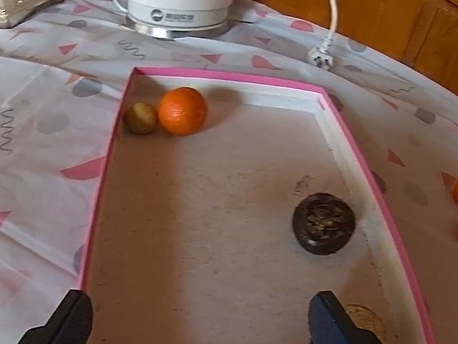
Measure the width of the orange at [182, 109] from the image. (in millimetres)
37 mm.
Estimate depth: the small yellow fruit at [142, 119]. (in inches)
10.0 in.
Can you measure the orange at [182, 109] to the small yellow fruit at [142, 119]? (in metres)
0.032 m.
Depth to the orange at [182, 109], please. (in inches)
9.7 in.
